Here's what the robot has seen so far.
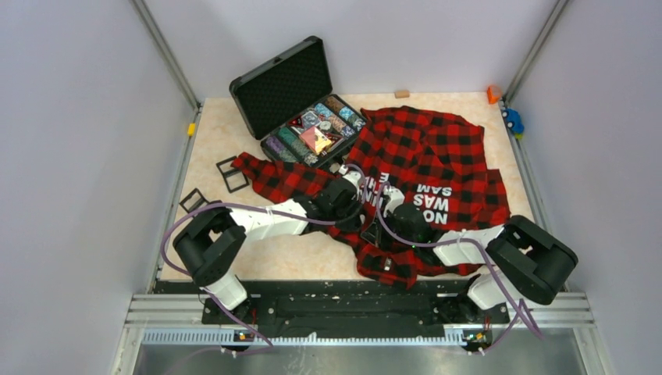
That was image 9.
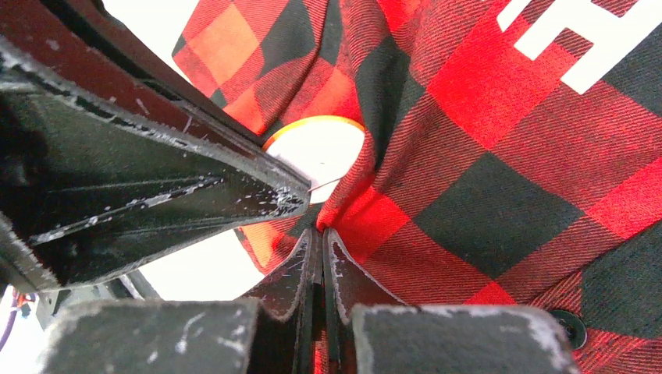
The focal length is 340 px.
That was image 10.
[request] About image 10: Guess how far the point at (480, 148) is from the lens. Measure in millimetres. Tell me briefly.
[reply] About 125 mm from the camera.
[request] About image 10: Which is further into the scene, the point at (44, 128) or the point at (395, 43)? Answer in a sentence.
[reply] The farther one is the point at (395, 43).
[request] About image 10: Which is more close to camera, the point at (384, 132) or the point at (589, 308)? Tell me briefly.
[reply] The point at (589, 308).
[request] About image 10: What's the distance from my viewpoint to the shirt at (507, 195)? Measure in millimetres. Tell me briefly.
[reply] Roughly 120 mm from the viewpoint.
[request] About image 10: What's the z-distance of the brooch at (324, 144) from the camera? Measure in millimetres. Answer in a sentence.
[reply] It's about 117 mm away.
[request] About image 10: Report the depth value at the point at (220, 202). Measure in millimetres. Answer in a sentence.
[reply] It's roughly 109 mm from the lens.
